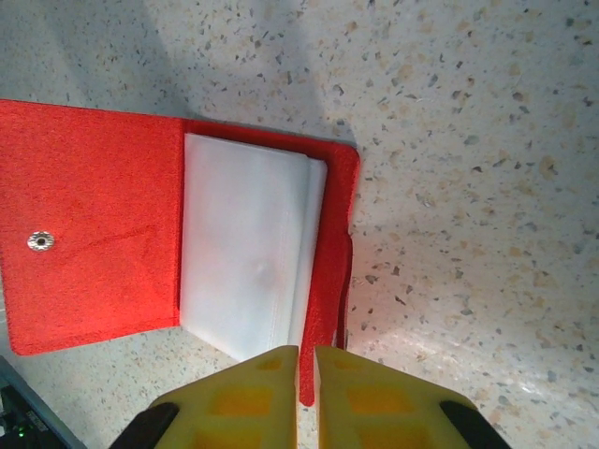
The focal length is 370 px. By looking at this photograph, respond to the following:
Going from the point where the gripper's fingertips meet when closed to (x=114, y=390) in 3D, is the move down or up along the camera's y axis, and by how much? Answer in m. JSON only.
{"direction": "down", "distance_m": 0.086}

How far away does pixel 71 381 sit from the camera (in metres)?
0.321

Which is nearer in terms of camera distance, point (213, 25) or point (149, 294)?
point (213, 25)

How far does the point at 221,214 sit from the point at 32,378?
0.384 m

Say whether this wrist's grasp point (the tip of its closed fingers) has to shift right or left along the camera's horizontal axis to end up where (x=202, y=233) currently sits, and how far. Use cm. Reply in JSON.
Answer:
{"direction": "left", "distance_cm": 4.6}

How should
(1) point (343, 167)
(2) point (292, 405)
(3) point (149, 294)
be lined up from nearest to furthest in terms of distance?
1. (2) point (292, 405)
2. (1) point (343, 167)
3. (3) point (149, 294)

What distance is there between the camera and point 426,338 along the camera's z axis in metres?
0.119

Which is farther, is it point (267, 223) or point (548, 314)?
point (267, 223)

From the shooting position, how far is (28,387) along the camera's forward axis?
406mm

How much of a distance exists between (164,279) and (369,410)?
0.437 feet

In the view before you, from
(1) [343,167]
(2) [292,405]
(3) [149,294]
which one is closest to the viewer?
(2) [292,405]

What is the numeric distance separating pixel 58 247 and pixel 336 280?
0.352 feet

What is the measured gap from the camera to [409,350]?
123mm

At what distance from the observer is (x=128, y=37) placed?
7.44 inches

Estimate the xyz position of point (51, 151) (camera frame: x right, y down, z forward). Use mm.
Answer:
(-89, -27, 129)

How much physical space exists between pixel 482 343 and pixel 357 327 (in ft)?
0.139

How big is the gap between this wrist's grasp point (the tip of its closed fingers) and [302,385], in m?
0.067

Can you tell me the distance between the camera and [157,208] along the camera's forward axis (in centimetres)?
16.4

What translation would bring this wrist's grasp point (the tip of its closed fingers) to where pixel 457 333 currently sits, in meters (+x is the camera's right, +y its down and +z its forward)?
(0.047, -0.002, 0.020)

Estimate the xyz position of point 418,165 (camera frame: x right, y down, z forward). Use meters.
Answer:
(0.036, -0.019, 0.111)

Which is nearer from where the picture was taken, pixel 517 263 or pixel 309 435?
pixel 517 263

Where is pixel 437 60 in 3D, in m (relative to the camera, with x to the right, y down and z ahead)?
(0.039, -0.048, 0.103)

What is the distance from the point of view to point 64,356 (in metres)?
0.322

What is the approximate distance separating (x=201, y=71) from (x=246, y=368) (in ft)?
0.437

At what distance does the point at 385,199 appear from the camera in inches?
4.71

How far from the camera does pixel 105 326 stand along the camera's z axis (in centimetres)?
16.3

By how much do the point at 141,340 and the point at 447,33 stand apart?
231 millimetres
